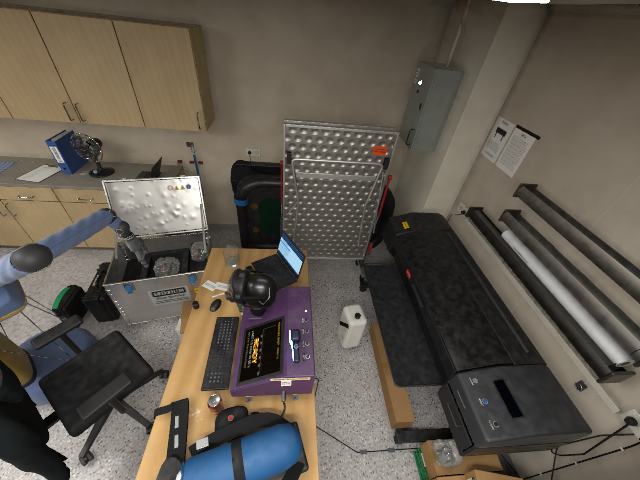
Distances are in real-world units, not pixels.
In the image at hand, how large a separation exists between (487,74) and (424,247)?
128.9cm

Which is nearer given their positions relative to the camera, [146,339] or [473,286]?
[473,286]

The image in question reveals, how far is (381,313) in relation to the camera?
2.143 m

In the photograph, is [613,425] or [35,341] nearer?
[613,425]

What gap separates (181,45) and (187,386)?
2263 mm

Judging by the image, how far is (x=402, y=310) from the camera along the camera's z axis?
2.184 metres

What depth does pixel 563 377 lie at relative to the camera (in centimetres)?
153.4

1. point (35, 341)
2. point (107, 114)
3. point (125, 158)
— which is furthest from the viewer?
point (125, 158)

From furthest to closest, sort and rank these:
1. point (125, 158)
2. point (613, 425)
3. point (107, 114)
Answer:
1. point (125, 158)
2. point (107, 114)
3. point (613, 425)

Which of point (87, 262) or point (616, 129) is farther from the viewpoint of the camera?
point (87, 262)

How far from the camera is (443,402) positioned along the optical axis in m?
1.594

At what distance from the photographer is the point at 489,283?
197.6 centimetres

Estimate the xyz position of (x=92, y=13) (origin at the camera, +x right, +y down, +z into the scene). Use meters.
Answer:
(-1.696, -1.689, 2.026)

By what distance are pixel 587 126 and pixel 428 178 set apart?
116.0 cm

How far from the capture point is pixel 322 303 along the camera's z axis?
2799 millimetres

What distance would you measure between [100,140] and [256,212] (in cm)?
155.9

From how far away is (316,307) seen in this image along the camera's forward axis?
108.46 inches

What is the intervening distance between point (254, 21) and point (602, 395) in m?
3.260

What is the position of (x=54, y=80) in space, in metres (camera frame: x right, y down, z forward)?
(-2.000, -1.201, 2.047)

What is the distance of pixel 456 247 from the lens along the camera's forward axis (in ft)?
7.297

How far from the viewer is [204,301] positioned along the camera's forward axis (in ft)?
6.022

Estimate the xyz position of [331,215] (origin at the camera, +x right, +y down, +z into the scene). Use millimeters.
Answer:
(107, -229, 2537)

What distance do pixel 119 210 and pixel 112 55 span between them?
1191mm
